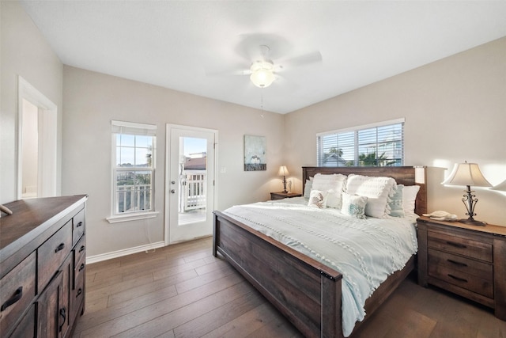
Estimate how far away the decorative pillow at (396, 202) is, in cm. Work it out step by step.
Edges: (397, 184), (397, 217)
Real size ≈ 40.2 cm
Size in pixels = 217 − 184 = 33 px
Focal length ≈ 190 px
Distance = focal length × real size ÷ size in pixels = 190 × 40.2 ÷ 33 = 231.5 cm
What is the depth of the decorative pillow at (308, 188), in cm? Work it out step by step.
Edges: (309, 179), (306, 198)
Real size ≈ 36.8 cm
Size in pixels = √((309 − 306)² + (198 − 179)²) = 19 px
Distance = focal length × real size ÷ size in pixels = 190 × 36.8 ÷ 19 = 368.0 cm
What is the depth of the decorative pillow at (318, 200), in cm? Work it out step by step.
Edges: (308, 199), (327, 199)
Real size ≈ 27.0 cm
Size in pixels = 327 − 308 = 19 px
Distance = focal length × real size ÷ size in pixels = 190 × 27.0 ÷ 19 = 270.0 cm
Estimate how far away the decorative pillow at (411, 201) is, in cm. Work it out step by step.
Edges: (410, 185), (410, 214)
Real size ≈ 37.3 cm
Size in pixels = 214 − 185 = 29 px
Distance = focal length × real size ÷ size in pixels = 190 × 37.3 ÷ 29 = 244.4 cm
